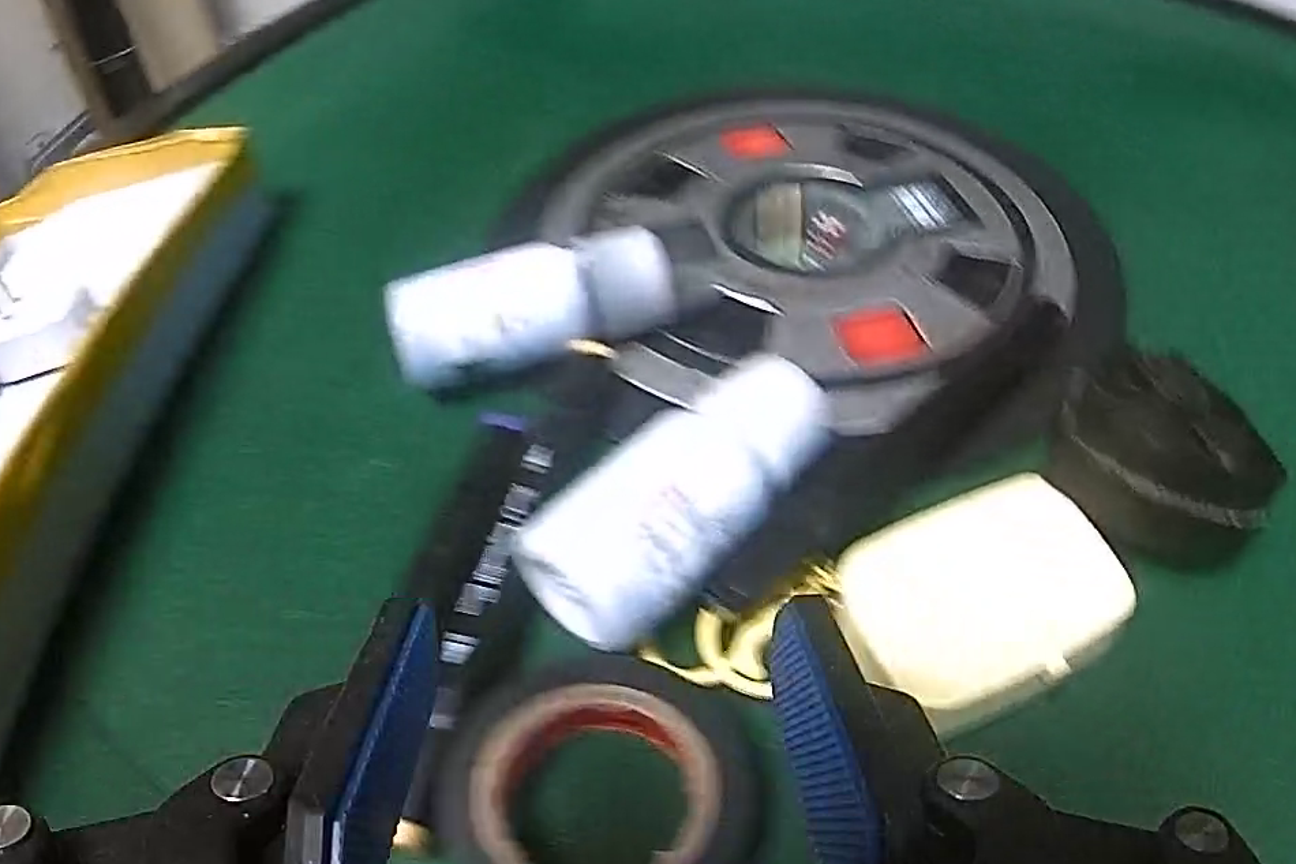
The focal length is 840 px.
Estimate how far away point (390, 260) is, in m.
0.297
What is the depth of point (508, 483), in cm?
20.0
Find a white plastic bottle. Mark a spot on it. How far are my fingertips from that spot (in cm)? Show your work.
Where the fingertips would meet: pixel (601, 642), depth ≈ 12.9 cm
White plastic bottle: pixel (637, 534), depth ≈ 16.7 cm
Forward = object depth - fingertip depth = 16.7 - 12.9 = 3.8 cm
Right of the fingertips ≈ 0.8 cm
Down from the fingertips ≈ -1.2 cm
Total distance = sqrt(forward^2 + right^2 + down^2) = sqrt(3.8^2 + 0.8^2 + (-1.2)^2) = 4.1 cm
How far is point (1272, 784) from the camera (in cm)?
12.7
